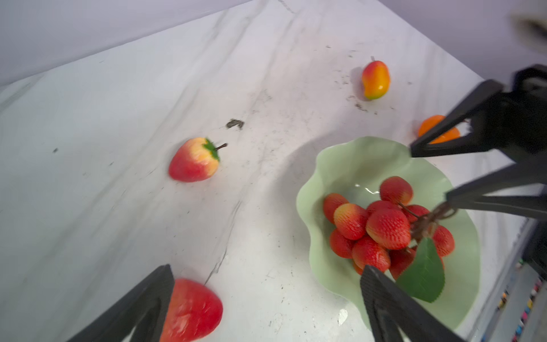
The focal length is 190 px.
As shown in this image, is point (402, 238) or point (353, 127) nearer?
point (402, 238)

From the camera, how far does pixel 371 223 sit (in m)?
0.21

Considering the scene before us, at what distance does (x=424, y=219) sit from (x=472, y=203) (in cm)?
5.9

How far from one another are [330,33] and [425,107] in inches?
10.73

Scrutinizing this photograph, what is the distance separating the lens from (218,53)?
0.40m

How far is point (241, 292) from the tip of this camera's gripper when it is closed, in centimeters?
18.1

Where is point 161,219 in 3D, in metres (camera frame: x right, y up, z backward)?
(-0.150, -0.066, -0.266)

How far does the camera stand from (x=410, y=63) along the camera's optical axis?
46.3 cm

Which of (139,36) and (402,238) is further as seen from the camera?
(139,36)

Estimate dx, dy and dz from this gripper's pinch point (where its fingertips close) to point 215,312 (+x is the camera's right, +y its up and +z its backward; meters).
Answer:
(-0.060, -0.101, -0.123)

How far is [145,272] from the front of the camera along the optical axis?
240 millimetres

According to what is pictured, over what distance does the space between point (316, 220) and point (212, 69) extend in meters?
0.33

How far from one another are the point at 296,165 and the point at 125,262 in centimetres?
26.6

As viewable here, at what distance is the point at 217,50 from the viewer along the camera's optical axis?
405mm

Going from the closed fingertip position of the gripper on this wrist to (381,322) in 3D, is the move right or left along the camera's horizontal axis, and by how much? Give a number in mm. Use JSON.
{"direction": "right", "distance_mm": 48}

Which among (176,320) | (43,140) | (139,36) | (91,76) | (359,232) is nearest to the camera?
(176,320)

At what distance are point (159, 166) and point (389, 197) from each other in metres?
0.32

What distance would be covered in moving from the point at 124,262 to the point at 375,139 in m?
0.38

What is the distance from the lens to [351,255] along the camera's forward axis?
23.2 cm

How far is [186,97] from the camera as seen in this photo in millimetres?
350

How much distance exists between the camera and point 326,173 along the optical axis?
0.880ft

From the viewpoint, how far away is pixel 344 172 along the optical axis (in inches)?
11.61

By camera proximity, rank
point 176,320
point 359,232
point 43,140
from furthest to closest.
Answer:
point 43,140
point 359,232
point 176,320

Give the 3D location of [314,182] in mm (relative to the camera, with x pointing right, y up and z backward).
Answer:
(58, -16, -248)

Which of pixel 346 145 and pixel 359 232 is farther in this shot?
pixel 346 145

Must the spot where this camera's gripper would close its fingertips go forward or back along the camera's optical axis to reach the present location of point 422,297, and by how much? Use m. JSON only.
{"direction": "forward", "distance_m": 0.076}

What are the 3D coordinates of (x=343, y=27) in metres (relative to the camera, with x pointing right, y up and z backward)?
(0.190, 0.335, -0.490)
